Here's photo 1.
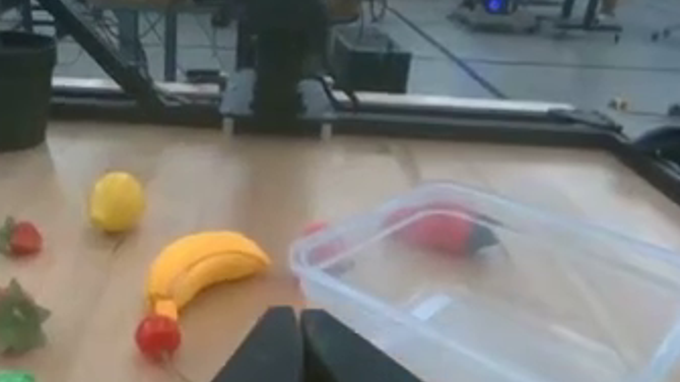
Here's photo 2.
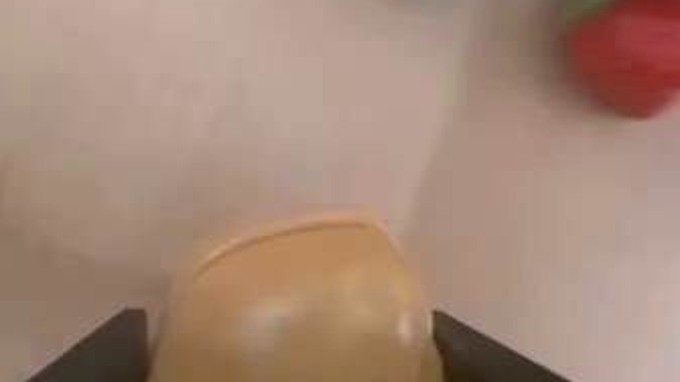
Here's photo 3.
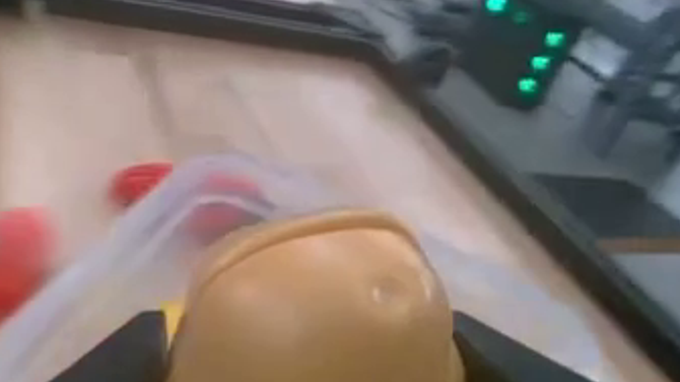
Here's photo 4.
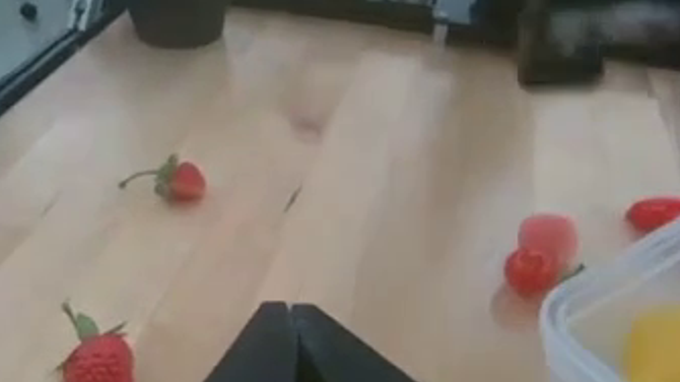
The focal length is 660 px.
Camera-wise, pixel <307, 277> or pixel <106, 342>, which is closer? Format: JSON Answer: {"result": "pixel <106, 342>"}
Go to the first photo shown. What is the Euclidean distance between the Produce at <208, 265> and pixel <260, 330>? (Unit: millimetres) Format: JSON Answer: {"result_mm": 327}
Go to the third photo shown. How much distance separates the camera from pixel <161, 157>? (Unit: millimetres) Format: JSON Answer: {"result_mm": 390}
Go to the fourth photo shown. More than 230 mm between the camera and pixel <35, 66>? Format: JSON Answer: {"result": true}
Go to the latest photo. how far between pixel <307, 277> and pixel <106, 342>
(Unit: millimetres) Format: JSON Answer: {"result_mm": 124}
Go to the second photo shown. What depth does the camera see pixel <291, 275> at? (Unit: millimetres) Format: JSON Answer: {"result_mm": 85}
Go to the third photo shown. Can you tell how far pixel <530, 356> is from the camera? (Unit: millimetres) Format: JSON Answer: {"result_mm": 88}
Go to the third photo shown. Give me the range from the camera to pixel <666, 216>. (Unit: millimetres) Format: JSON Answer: {"result_mm": 3100}
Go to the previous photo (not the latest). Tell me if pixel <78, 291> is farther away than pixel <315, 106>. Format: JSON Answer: {"result": false}
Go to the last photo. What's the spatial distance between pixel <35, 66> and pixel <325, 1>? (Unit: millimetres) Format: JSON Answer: {"result_mm": 281}
